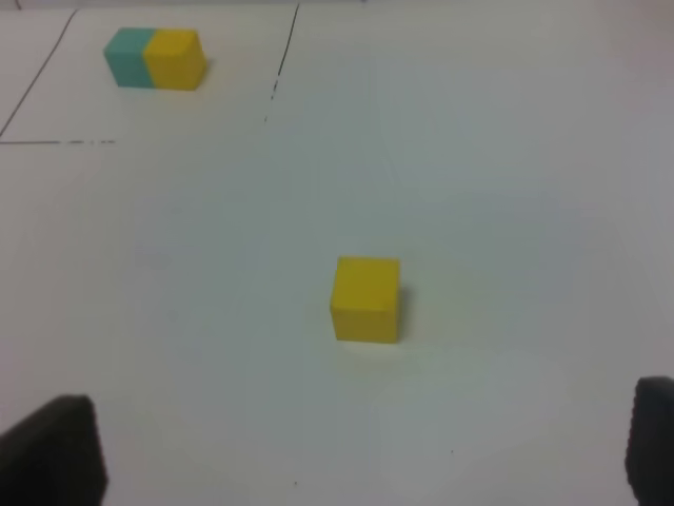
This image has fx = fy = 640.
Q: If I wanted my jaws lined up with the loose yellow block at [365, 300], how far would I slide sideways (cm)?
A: Right 2.1 cm.
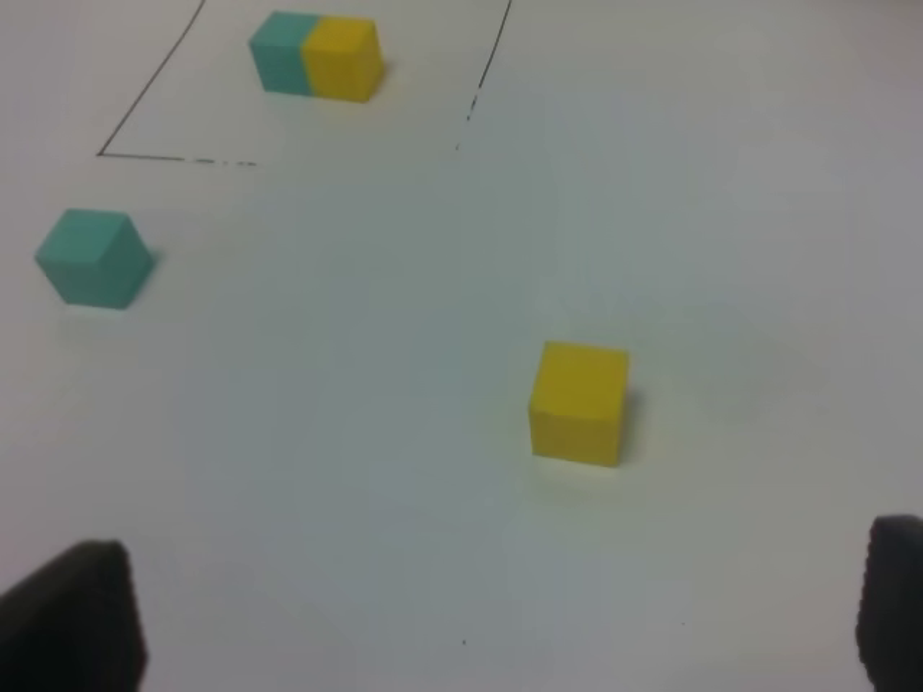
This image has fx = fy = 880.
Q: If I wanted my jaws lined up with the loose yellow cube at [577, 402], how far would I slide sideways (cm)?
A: Right 5.5 cm.
